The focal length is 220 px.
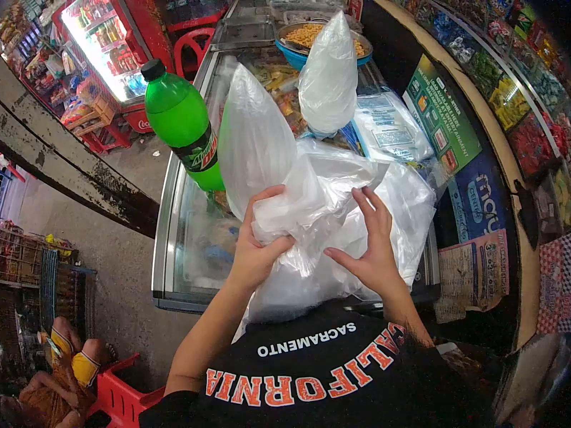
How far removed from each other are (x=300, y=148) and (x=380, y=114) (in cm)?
25.7

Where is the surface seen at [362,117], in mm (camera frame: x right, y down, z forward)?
(209, -258, 523)

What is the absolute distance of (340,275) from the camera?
0.284m

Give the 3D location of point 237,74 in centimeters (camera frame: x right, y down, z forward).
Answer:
(-4.4, -13.4, 17.6)

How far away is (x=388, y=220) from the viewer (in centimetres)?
27.9

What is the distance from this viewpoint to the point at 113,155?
1540 mm

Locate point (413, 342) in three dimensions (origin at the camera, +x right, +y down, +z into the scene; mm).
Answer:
(153, 147, 190)

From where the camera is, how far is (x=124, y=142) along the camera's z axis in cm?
156.2

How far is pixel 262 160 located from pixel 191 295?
36.9 centimetres

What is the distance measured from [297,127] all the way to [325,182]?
485mm

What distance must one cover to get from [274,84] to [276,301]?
0.745 meters

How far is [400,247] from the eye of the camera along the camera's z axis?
38.9 centimetres

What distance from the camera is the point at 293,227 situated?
0.248 metres

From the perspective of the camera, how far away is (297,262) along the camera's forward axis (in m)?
0.251

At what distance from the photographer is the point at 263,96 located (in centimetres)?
19.2

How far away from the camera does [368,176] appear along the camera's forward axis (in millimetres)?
283
